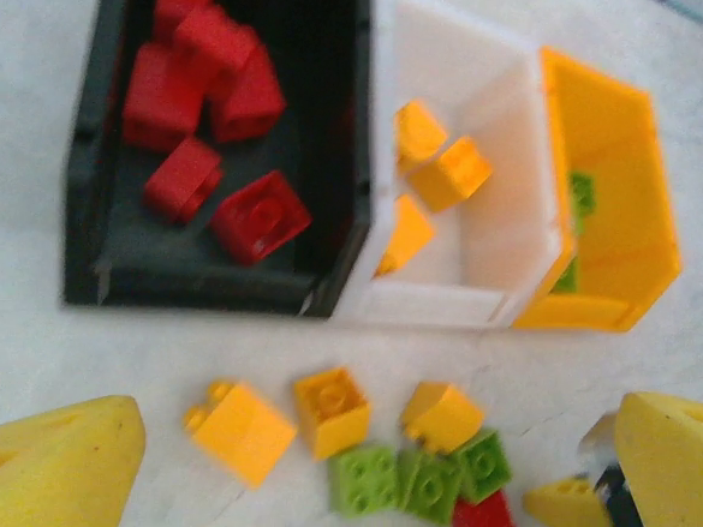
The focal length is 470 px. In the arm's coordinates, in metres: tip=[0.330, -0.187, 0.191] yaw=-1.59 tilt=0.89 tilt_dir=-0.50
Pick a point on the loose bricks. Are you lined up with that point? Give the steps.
Loose bricks: pixel (333, 414)
Going straight down, the gripper lands at: (218, 403)
Gap right in the picture ≈ 0.061 m
Gap up in the picture ≈ -0.007 m
Picture right, in the arm's axes = (cos(yaw), sin(yaw)) = (cos(-1.59), sin(-1.59)) = (-0.019, -1.000)
Picture up, in the arm's axes = (-sin(yaw), cos(yaw)) = (1.000, -0.019)
Move = gap right × picture right + gap up × picture up = 0.061 × (-0.019, -1.000) + (-0.007) × (1.000, -0.019) = (-0.008, -0.061) m
Target = tip + move = (0.330, -0.187) + (-0.008, -0.061) = (0.322, -0.248) m
Distance to move = √((-0.008)² + (-0.061)²) = 0.062 m
Lined up (within 0.02 m)? 0.062 ≥ 0.02, so no
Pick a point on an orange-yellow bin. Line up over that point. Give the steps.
Orange-yellow bin: pixel (621, 192)
Going straight down, the gripper lands at: (218, 403)
Gap right in the picture ≈ 0.284 m
Gap up in the picture ≈ 0.149 m
Picture right, in the arm's axes = (cos(yaw), sin(yaw)) = (cos(-1.59), sin(-1.59)) = (-0.019, -1.000)
Picture up, in the arm's axes = (-sin(yaw), cos(yaw)) = (1.000, -0.019)
Move = gap right × picture right + gap up × picture up = 0.284 × (-0.019, -1.000) + 0.149 × (1.000, -0.019) = (0.144, -0.287) m
Target = tip + move = (0.330, -0.187) + (0.144, -0.287) = (0.474, -0.474) m
Distance to move = √(0.144² + (-0.287)²) = 0.321 m
Lined up already (within 0.02 m)? 0.321 ≥ 0.02, so no
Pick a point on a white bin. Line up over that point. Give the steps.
White bin: pixel (429, 303)
Going straight down, the gripper lands at: (218, 403)
Gap right in the picture ≈ 0.108 m
Gap up in the picture ≈ 0.052 m
Picture right, in the arm's axes = (cos(yaw), sin(yaw)) = (cos(-1.59), sin(-1.59)) = (-0.019, -1.000)
Picture up, in the arm's axes = (-sin(yaw), cos(yaw)) = (1.000, -0.019)
Move = gap right × picture right + gap up × picture up = 0.108 × (-0.019, -1.000) + 0.052 × (1.000, -0.019) = (0.050, -0.109) m
Target = tip + move = (0.330, -0.187) + (0.050, -0.109) = (0.380, -0.296) m
Distance to move = √(0.050² + (-0.109)²) = 0.120 m
Lined up already (within 0.02 m)? 0.120 ≥ 0.02, so no
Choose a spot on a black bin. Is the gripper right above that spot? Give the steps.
Black bin: pixel (87, 192)
Going straight down, the gripper lands at: (218, 403)
Gap right in the picture ≈ -0.061 m
Gap up in the picture ≈ 0.073 m
Picture right, in the arm's axes = (cos(yaw), sin(yaw)) = (cos(-1.59), sin(-1.59)) = (-0.019, -1.000)
Picture up, in the arm's axes = (-sin(yaw), cos(yaw)) = (1.000, -0.019)
Move = gap right × picture right + gap up × picture up = -0.061 × (-0.019, -1.000) + 0.073 × (1.000, -0.019) = (0.074, 0.060) m
Target = tip + move = (0.330, -0.187) + (0.074, 0.060) = (0.404, -0.127) m
Distance to move = √(0.074² + 0.060²) = 0.095 m
Lined up (within 0.02 m)? 0.095 ≥ 0.02, so no
